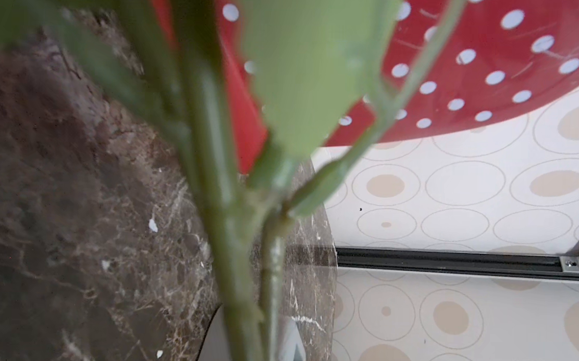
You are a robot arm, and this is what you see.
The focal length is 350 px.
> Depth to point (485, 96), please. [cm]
15.7 centimetres
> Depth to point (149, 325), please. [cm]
15.0 centimetres
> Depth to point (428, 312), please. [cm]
67.7 centimetres
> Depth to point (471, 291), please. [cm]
68.5 centimetres
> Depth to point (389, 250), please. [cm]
73.6 centimetres
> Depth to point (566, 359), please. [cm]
59.6 centimetres
